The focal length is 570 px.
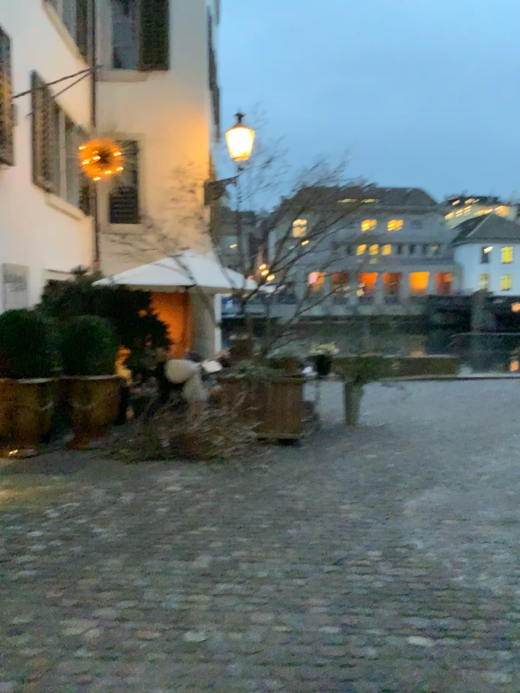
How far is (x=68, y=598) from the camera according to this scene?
8.68 feet

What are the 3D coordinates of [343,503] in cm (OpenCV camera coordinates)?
(63, 122, 428)

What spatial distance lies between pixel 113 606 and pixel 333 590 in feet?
3.47

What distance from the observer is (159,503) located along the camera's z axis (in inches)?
163

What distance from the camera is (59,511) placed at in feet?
12.7

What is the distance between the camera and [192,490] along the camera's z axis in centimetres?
451

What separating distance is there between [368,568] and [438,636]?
0.70m

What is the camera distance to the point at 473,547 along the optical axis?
3480mm

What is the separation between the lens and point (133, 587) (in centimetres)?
280

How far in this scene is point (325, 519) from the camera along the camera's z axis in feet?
12.8

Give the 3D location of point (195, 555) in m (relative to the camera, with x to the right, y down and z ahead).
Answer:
(-0.36, 1.22, 3.23)

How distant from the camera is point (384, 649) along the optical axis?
2326 mm

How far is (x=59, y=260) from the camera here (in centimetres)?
282

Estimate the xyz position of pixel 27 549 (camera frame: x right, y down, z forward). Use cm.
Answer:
(-129, 117, 319)
